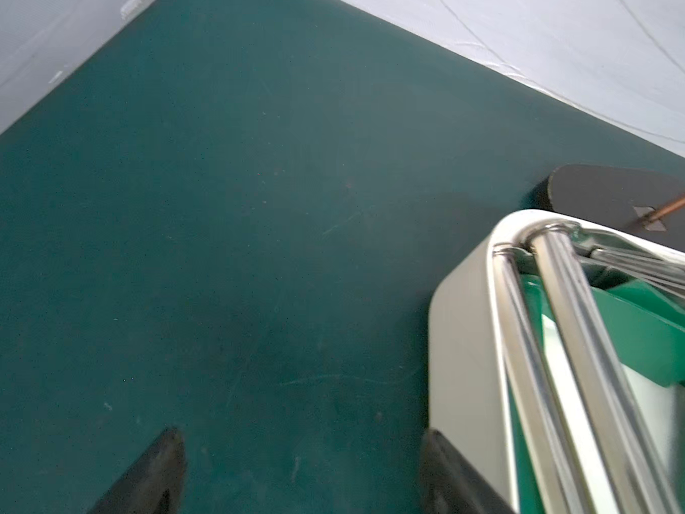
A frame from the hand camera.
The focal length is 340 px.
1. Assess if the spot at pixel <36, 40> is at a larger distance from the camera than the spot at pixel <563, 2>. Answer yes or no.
no
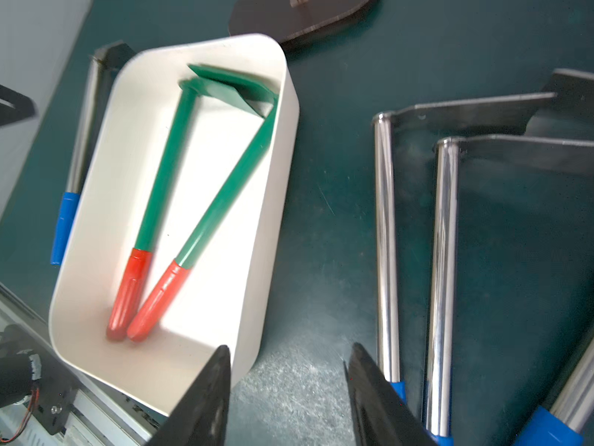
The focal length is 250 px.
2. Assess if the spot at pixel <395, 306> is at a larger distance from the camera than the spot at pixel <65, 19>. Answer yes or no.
no
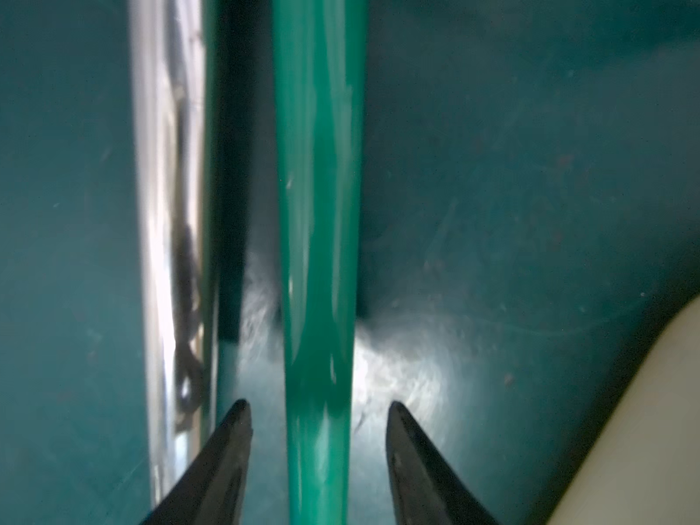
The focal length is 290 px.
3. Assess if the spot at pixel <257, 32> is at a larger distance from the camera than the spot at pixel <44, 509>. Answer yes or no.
no
